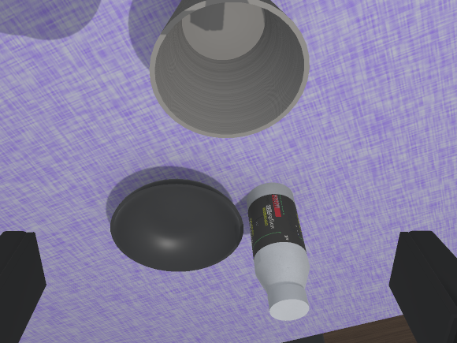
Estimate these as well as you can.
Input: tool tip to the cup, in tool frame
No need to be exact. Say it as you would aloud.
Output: Right ten millimetres, up two millimetres, forward two hundred twenty-two millimetres
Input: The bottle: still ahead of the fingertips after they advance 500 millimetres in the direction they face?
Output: Nope
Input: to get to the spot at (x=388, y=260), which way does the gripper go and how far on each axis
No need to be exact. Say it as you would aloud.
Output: Right one hundred ninety-three millimetres, down two hundred thirty-nine millimetres, forward two hundred ninety-four millimetres
